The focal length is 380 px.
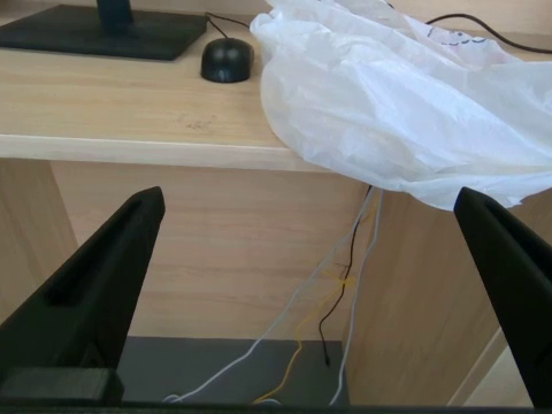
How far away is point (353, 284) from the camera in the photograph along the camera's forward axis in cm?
96.3

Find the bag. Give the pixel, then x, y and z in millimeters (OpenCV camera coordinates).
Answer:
(436, 104), at (90, -57, 208)

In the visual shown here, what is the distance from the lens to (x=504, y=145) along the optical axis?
0.205 m

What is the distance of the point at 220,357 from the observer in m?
1.062

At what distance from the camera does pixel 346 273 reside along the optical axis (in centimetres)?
94.9

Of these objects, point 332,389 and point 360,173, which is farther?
point 332,389

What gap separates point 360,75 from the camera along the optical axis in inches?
8.44

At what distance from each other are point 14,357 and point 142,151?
0.217 m

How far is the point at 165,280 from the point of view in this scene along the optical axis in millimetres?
983

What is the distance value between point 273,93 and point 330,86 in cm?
5.2

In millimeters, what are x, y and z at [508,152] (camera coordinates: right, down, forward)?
(130, -31, 206)

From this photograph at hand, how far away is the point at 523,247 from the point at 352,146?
13.7cm

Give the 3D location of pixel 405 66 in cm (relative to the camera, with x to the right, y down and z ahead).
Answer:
(7.5, -8.1, 21.6)

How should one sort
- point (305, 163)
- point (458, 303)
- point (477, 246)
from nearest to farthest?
1. point (477, 246)
2. point (305, 163)
3. point (458, 303)

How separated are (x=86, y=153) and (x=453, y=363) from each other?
514 mm

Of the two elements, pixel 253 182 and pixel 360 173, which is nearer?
pixel 360 173

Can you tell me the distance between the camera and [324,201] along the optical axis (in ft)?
2.784

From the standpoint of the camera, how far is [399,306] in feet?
2.303

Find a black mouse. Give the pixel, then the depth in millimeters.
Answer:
(224, 60), 365 millimeters
